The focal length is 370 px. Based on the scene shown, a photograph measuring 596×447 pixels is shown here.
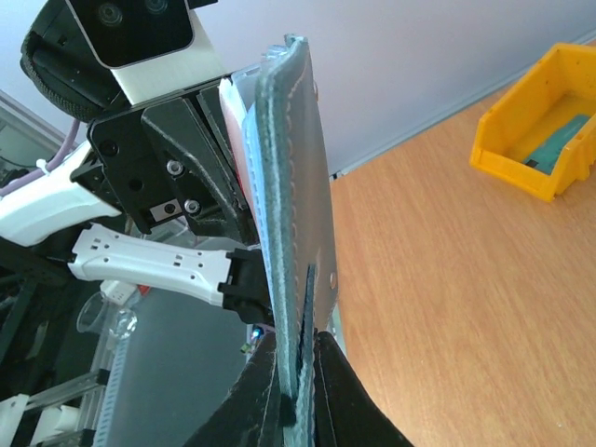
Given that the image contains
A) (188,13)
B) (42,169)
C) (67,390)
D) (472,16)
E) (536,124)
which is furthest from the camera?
(67,390)

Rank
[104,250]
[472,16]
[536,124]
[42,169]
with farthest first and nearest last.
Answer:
[472,16], [536,124], [104,250], [42,169]

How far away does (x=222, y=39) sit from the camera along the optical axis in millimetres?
561

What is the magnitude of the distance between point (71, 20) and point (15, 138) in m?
0.622

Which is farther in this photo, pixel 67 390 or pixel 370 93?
pixel 67 390

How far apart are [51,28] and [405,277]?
457mm

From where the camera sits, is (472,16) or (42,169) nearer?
(42,169)

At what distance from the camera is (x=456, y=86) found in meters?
0.644

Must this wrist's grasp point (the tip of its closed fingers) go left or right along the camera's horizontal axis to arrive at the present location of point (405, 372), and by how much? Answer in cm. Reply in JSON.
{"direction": "right", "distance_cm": 13.1}

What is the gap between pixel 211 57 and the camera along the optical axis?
17.3 centimetres

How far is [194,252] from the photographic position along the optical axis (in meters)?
0.477

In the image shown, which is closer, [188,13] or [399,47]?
[188,13]

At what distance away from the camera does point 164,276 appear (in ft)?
1.506

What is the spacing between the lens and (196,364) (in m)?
0.640

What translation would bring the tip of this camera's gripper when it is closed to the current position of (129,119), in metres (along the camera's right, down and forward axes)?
(-0.075, -0.079, 0.069)

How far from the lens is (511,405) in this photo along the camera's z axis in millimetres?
362

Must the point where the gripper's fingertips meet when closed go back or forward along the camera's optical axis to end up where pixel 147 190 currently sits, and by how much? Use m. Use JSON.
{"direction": "forward", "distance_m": 0.095}

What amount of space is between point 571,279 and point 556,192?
0.352ft

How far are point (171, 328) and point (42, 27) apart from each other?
2.087 ft

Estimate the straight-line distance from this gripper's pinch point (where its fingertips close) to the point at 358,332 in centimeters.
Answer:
43.2

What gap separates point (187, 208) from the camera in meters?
0.174

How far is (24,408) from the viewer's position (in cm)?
83.0

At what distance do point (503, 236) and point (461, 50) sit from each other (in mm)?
332

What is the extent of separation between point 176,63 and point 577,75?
0.533 meters

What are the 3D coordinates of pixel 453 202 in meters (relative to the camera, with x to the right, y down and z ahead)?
(0.227, -0.026, 0.523)

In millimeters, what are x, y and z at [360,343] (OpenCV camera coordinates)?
(88, 164, 491)

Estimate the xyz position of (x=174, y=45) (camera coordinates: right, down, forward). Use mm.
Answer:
(-53, -77, 159)
